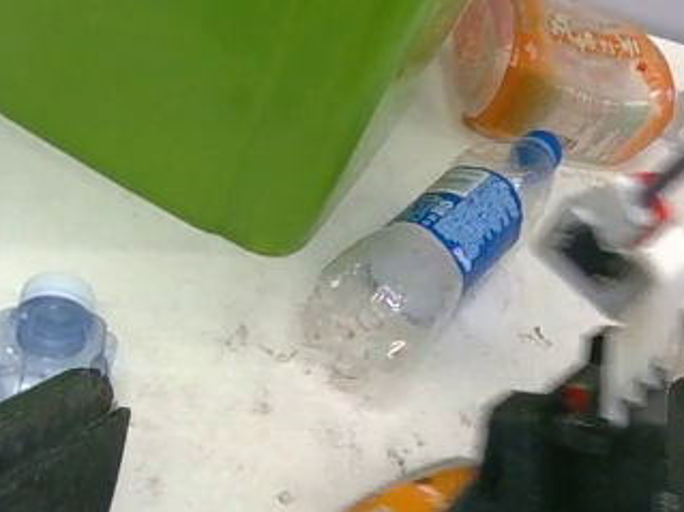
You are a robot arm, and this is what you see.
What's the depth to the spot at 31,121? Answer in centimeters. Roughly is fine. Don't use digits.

Fifty centimetres.

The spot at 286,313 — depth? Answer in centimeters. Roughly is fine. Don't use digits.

Forty-eight centimetres.

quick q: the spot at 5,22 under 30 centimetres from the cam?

No.

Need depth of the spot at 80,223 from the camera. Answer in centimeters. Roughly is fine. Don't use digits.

Forty-eight centimetres.

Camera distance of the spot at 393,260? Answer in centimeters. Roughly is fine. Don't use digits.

Forty-six centimetres.

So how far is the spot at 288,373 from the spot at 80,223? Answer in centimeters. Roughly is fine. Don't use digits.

Thirteen centimetres.

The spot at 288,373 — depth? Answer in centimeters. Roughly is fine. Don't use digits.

Forty-six centimetres.

